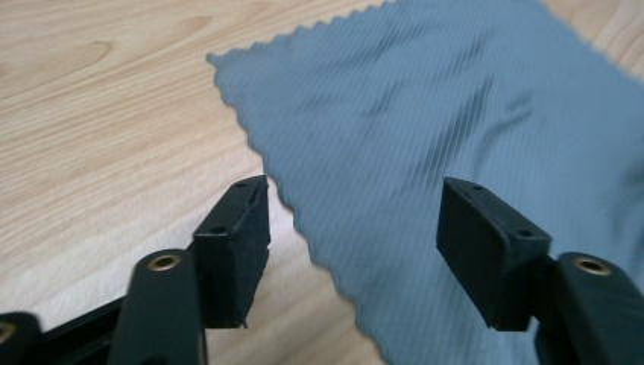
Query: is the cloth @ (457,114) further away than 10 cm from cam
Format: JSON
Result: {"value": true}
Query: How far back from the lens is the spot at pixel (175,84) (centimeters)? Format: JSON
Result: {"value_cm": 15.0}
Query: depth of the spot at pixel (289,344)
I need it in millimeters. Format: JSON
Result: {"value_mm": 103}
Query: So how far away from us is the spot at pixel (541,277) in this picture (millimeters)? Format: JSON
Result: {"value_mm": 66}
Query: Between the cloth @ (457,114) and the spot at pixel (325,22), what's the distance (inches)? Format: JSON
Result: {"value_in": 3.6}
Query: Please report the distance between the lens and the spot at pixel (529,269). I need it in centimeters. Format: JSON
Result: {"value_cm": 6.8}
